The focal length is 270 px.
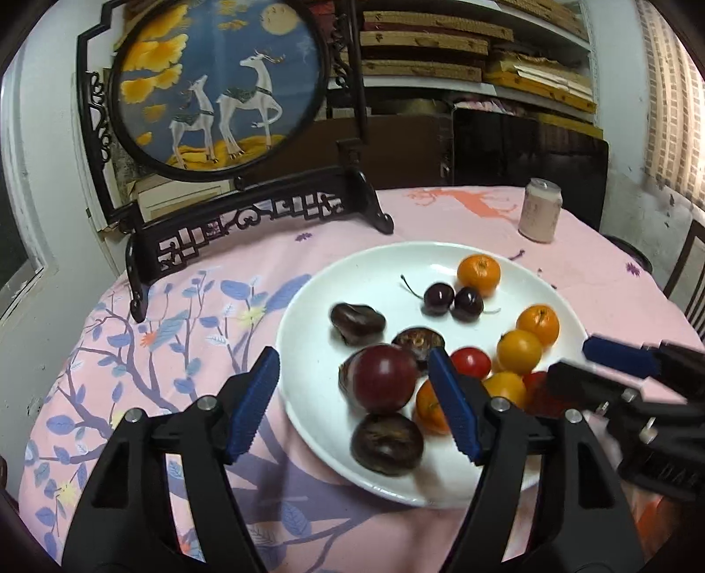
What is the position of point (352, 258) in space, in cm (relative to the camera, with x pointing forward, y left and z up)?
(27.3, 0.0, 2.1)

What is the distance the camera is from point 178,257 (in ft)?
1.118

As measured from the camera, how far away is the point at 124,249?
1.024 metres

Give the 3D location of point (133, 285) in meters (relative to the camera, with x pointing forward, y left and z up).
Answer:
(0.271, 0.288, -0.008)

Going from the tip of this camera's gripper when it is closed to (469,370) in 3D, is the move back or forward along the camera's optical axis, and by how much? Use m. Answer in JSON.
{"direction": "forward", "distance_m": 0.031}

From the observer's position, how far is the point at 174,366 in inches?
8.26

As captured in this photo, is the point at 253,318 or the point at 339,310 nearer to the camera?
the point at 339,310

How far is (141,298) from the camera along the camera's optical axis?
27.8cm

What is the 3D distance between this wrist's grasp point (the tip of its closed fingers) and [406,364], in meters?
0.033

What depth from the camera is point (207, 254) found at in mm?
374

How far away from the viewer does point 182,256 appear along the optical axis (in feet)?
1.111

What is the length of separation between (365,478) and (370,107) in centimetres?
121.1

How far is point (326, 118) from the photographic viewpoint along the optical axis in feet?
3.157

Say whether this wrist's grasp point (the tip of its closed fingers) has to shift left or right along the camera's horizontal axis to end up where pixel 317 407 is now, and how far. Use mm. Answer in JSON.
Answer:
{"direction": "left", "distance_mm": 23}

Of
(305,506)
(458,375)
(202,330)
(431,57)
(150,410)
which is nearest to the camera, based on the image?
(458,375)

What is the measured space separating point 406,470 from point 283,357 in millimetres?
107

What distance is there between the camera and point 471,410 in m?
0.073

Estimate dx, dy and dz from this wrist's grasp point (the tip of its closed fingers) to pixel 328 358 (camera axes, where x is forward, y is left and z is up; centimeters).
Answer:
(7.4, 1.8, -2.7)

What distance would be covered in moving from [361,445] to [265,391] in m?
0.067

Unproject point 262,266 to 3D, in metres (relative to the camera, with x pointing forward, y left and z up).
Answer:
(0.339, 0.117, 0.016)

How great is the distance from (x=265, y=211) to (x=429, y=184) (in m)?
0.888

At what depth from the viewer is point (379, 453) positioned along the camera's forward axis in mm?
121

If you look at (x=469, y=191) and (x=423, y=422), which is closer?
(x=423, y=422)

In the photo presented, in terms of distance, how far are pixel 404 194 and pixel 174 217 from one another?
41.3 centimetres

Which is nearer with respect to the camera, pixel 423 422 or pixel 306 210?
pixel 423 422

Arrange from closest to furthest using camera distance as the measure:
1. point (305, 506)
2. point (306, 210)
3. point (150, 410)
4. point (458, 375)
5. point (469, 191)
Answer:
point (458, 375), point (305, 506), point (150, 410), point (306, 210), point (469, 191)

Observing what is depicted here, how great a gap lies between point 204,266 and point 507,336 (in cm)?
37.2
